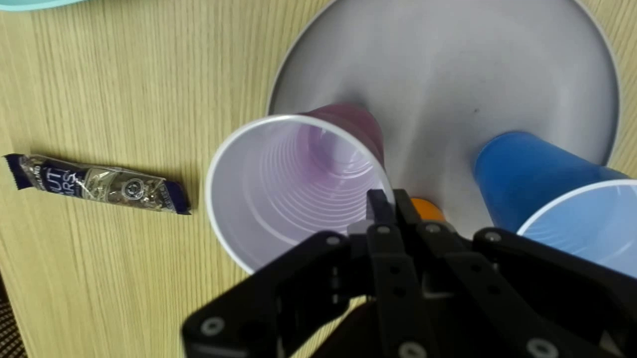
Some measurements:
length the bar please Answer: About 0.16 m.
Grasp planning: width of the bar? Answer: About 0.03 m.
i need the depth for the bar Answer: About 0.33 m.
